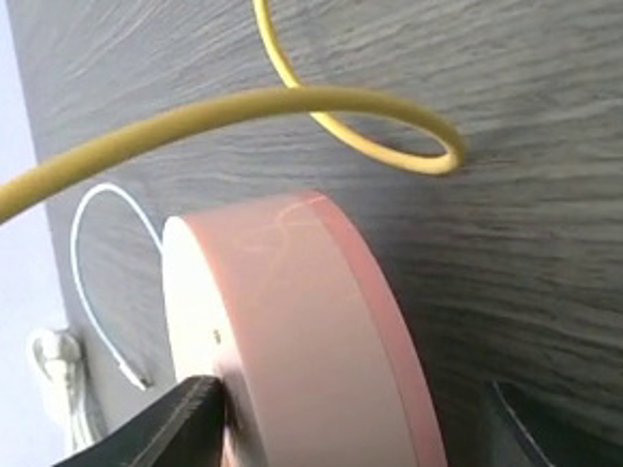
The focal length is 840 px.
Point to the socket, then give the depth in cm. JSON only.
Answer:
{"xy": [322, 423], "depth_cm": 12.0}

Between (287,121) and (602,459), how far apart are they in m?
0.142

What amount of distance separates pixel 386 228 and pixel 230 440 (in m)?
0.058

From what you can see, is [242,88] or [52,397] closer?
[242,88]

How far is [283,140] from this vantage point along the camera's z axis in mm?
225

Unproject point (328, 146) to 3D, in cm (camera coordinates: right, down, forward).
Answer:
(0.4, -2.0, 19.9)

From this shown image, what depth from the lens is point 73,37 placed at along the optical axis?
513 mm

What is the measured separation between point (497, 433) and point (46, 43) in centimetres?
59.4

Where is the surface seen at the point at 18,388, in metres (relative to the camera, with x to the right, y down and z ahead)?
(-0.325, 0.173, 0.941)

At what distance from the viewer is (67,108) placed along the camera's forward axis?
1.969 ft

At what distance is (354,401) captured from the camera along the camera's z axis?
0.122 metres

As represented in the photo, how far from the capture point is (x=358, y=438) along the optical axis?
0.395 ft

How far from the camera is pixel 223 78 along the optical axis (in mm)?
263

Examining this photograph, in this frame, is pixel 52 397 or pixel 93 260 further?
pixel 52 397

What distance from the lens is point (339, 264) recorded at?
0.445 ft

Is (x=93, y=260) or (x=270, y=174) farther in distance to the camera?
(x=93, y=260)

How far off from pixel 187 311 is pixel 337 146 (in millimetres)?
54

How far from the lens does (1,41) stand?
0.907 metres
